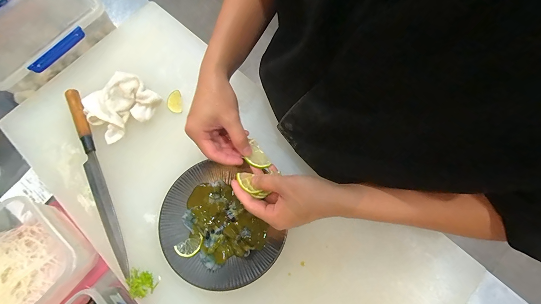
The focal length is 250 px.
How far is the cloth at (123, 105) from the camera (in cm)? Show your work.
Edges: (90, 124), (143, 82)
Actual size parallel to the image plane ≈ 12.3 cm
Size in the image = sqrt((143 - 90)^2 + (124 - 82)^2) = 68 px
Depth = focal length * actual size / size in the image = 250 * 12.3 / 68 = 45.2 cm
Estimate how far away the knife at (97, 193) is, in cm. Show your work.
Edges: (69, 89), (126, 277)
Actual size parallel to the image plane ≈ 34.2 cm
Size in the image = sqrt((126 - 69)^2 + (277 - 89)^2) = 196 px
Depth = focal length * actual size / size in the image = 250 * 34.2 / 196 = 43.6 cm
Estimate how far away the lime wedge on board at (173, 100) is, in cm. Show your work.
Edges: (176, 89), (176, 113)
Actual size parallel to the image plane ≈ 4.5 cm
Size in the image = 113 - 89 = 24 px
Depth = focal length * actual size / size in the image = 250 * 4.5 / 24 = 46.9 cm
